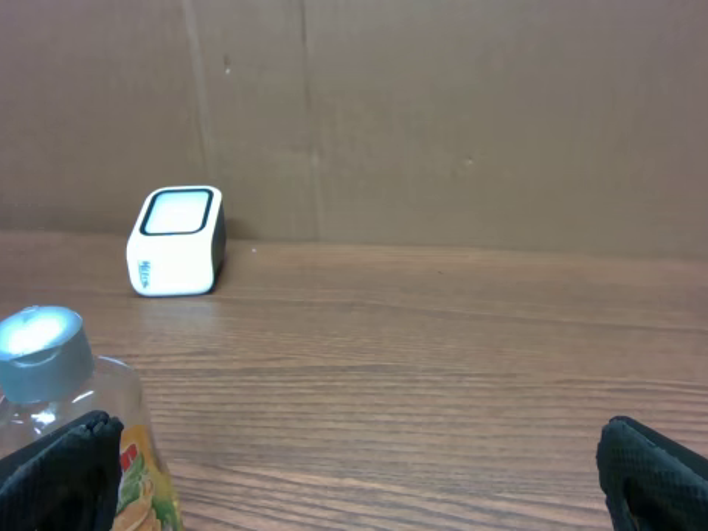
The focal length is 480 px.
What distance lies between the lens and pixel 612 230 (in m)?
0.574

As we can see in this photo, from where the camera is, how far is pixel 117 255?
635mm

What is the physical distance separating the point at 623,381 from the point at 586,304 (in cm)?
12.1

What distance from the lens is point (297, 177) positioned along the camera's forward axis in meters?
0.622

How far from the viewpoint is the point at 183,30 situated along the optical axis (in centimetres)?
57.1

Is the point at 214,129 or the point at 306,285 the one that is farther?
the point at 214,129

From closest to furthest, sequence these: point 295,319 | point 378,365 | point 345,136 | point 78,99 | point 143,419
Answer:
point 143,419, point 378,365, point 295,319, point 345,136, point 78,99

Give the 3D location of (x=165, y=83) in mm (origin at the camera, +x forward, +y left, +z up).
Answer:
(604, 235, 229)

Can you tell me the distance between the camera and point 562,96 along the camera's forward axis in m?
0.522

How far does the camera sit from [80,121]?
652 mm

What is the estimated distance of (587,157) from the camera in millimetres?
544

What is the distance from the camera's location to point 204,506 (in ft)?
0.956

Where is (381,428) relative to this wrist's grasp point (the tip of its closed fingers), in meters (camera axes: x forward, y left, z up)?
(0.248, -0.017, -0.083)

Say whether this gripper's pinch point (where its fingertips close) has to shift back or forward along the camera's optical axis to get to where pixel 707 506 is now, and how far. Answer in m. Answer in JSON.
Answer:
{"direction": "back", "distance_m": 0.030}

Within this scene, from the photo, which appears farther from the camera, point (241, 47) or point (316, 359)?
point (241, 47)

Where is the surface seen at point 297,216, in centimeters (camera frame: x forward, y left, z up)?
(64.6, 7.6, 6.6)

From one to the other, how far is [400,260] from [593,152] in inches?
10.12

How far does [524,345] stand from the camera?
1.392 feet

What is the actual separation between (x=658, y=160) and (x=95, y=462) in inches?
24.19

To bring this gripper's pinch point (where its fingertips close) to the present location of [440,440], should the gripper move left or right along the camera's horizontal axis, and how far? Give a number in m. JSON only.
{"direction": "right", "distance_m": 0.057}

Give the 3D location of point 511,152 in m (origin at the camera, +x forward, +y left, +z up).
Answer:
(0.559, -0.186, 0.134)

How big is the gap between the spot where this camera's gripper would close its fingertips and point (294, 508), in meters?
0.227

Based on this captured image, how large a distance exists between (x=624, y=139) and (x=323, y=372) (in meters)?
0.425

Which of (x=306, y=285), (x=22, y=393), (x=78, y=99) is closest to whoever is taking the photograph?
(x=22, y=393)

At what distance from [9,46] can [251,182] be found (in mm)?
354

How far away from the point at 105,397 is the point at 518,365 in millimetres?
317

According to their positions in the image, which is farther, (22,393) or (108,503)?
(22,393)
